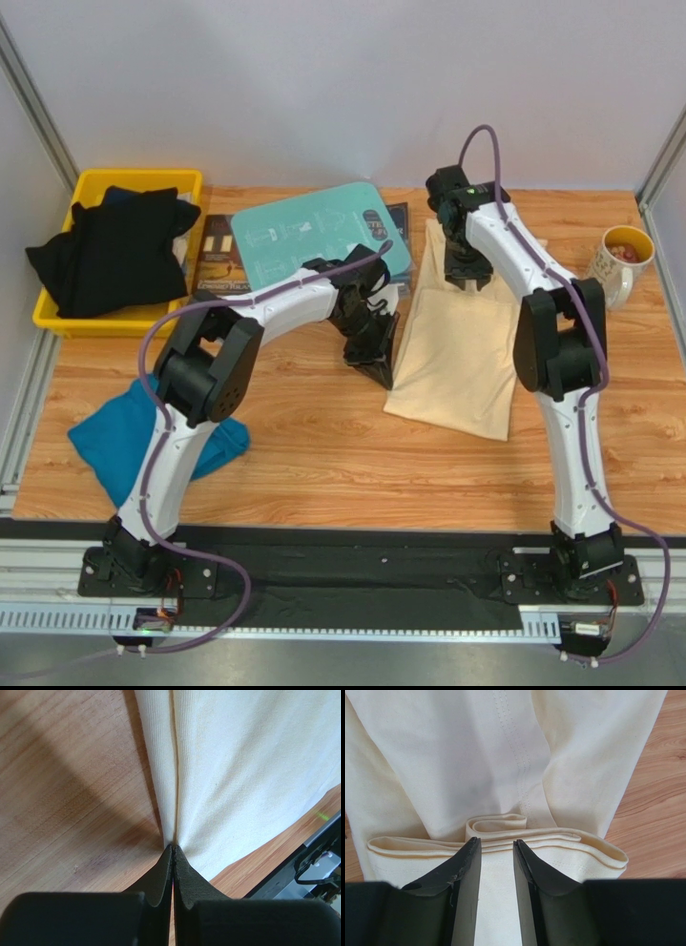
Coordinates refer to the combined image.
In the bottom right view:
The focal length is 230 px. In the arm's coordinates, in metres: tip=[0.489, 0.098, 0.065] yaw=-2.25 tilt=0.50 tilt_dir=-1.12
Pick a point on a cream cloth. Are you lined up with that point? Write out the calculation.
Cream cloth: at (460, 759)
Going straight down, the gripper lands at: (488, 821)
Error right in the image ≈ -0.016 m
Error up in the image ≈ 0.047 m
Image right, in the arm's axes = (cos(yaw), sin(yaw)) = (cos(-2.25), sin(-2.25)) = (-0.628, -0.778)
Image up, in the arm's axes = (-sin(yaw), cos(yaw)) = (0.778, -0.628)
Move = error right · image right + error up · image up = -0.016 · (-0.628, -0.778) + 0.047 · (0.778, -0.628) = (0.047, -0.017) m
Goal = tip + move = (0.489, 0.098) + (0.047, -0.017) = (0.536, 0.081) m
Distance to move = √(0.047² + (-0.017)²) = 0.050 m
Lined up (within 0.02 m)? 0.050 ≥ 0.02, so no
